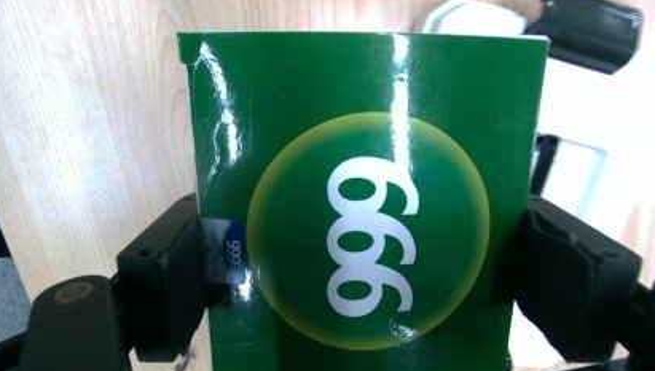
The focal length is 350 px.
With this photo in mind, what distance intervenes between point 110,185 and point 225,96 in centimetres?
18.9

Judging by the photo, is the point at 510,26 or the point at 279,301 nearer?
the point at 279,301

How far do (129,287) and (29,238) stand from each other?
0.219 meters

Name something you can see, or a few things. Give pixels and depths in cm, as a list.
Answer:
- glossy green box [367, 195]: 7.5 cm

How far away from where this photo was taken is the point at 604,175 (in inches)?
10.25

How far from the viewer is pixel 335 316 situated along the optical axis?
0.266ft

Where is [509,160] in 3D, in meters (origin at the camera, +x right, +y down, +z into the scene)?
(0.040, -0.006, 0.075)

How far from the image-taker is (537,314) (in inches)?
3.06

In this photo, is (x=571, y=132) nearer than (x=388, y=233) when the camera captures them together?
No

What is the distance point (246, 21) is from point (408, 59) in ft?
0.553

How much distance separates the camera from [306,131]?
7.2 cm

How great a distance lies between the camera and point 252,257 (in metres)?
0.079

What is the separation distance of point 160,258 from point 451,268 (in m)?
0.062

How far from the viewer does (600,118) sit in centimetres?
24.9

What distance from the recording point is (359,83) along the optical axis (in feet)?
0.229

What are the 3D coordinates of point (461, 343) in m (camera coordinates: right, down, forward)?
(0.033, 0.039, 0.084)

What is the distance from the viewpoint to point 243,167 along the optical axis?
0.074 meters

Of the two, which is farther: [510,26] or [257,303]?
[510,26]
